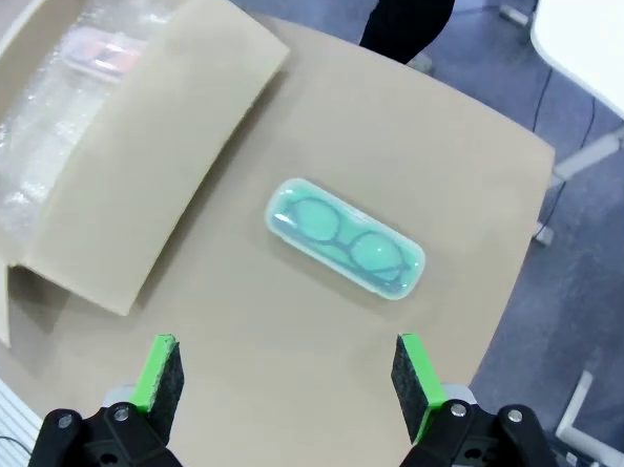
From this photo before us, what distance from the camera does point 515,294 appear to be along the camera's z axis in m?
1.240

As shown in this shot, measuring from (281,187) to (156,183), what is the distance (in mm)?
125

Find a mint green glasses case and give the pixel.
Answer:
[345, 238]

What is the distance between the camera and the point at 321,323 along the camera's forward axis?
1.222 feet

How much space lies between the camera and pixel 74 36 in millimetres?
419

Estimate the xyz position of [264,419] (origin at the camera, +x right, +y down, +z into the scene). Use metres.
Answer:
(-0.050, 0.191, 0.358)

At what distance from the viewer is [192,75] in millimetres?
351

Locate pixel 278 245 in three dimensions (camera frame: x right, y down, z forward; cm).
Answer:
(-3.4, 1.2, 38.7)

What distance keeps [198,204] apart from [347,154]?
0.553ft

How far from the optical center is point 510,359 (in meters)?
1.202

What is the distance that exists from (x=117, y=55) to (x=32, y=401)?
0.462 m

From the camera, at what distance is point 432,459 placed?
0.239ft

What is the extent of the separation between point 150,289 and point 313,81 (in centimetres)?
29.6

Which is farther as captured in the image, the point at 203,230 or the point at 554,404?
the point at 554,404

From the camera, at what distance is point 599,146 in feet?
2.123

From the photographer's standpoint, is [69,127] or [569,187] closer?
[69,127]

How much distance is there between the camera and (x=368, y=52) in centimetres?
42.2

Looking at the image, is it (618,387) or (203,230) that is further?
(618,387)
